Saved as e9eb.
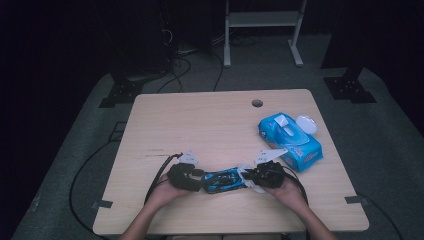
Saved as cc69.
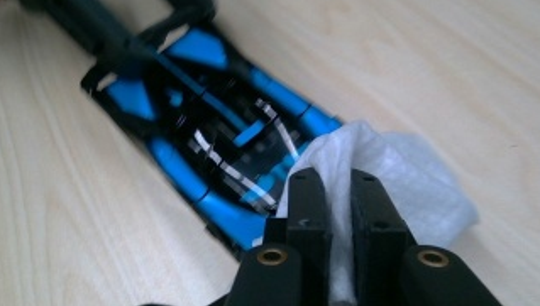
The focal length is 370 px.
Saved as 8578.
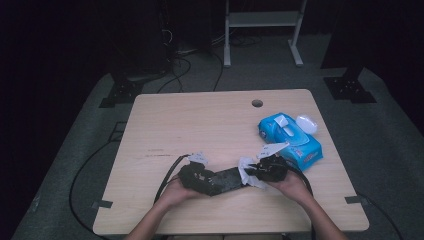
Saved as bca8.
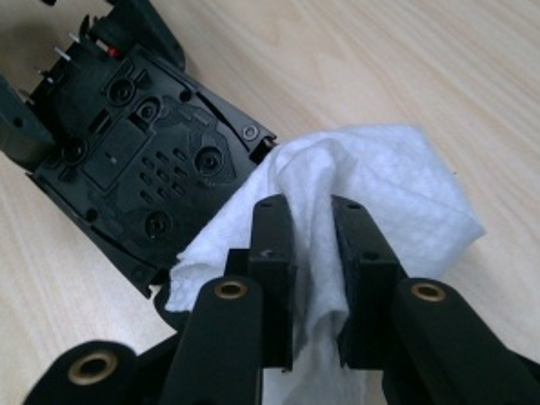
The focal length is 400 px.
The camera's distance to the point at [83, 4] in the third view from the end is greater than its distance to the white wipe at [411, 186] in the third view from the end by 4.7 cm.
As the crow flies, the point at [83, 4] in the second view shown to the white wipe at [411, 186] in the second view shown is 14.0 cm.
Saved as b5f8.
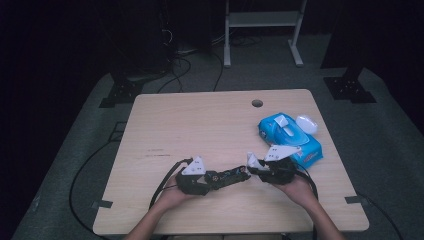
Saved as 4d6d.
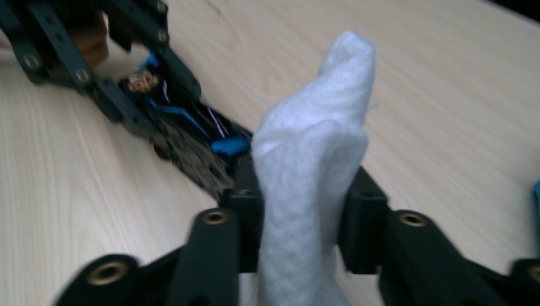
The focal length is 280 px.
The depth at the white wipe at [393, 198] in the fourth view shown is 9.9 cm.
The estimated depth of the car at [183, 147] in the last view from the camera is 16.8 cm.
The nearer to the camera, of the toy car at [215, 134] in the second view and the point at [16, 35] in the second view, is the toy car at [215, 134] in the second view.
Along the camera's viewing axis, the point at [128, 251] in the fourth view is 13.0 cm out.
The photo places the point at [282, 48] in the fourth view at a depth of 21.0 cm.
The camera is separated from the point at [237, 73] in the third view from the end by 20.2 cm.
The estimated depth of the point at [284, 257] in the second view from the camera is 6.7 cm.
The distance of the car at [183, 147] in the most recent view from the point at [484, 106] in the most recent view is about 26.6 cm.
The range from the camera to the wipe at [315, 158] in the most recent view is 7.2 cm.
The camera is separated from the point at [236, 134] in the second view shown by 15.2 cm.
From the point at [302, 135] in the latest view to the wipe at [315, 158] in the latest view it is 0.8 cm.
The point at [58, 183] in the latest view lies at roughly 19.0 cm from the camera.
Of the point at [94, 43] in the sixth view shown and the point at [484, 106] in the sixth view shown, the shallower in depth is the point at [94, 43] in the sixth view shown.
